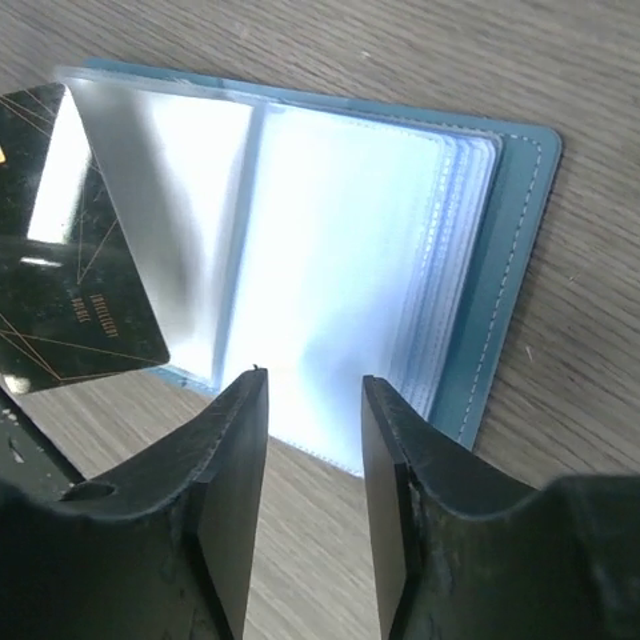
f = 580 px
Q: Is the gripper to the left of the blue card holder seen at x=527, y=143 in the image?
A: yes
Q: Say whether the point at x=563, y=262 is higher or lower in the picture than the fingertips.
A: In the picture, the point at x=563, y=262 appears higher than the fingertips.
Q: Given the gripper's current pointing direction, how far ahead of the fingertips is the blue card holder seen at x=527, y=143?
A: Looks like 4.0 cm.
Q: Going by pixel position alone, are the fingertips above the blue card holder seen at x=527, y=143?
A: No.
